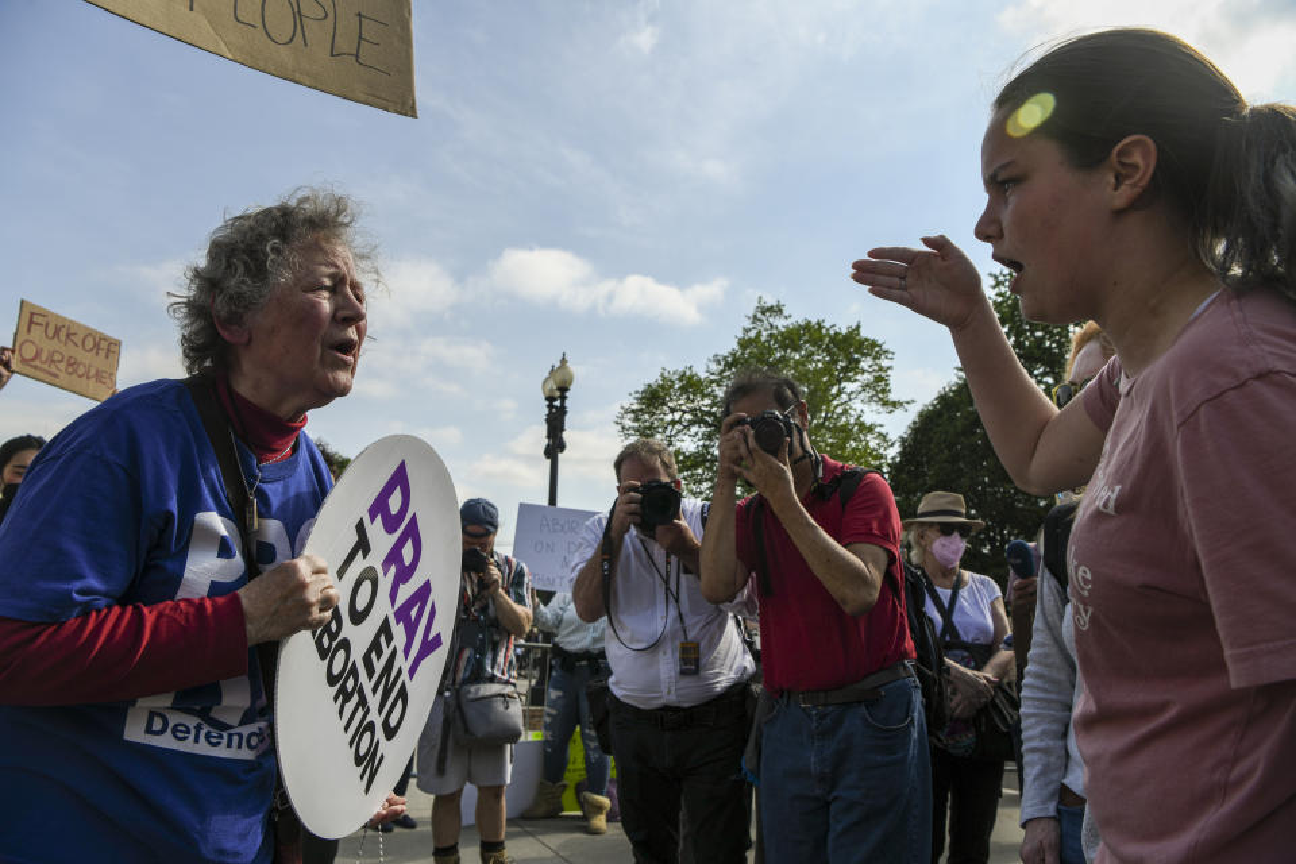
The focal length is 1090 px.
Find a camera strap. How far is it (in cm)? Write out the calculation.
Location: (608, 589)
Edges: (608, 510), (641, 650)
Span in pixels = √((641 − 608)² + (650 − 510)²) = 144 px
Physical span ≈ 32.9 cm
Distance from the camera = focal length × physical span / span in pixels = 1090 × 32.9 / 144 = 249.0 cm
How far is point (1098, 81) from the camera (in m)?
1.133
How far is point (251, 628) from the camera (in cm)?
128.7
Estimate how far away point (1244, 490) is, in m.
0.943
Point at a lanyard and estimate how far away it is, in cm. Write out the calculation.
Location: (667, 583)
Edges: (636, 535), (687, 640)
Span in pixels = √((687 − 636)² + (640 − 535)²) = 117 px
Physical span ≈ 26.8 cm
Distance from the camera = focal length × physical span / span in pixels = 1090 × 26.8 / 117 = 249.7 cm
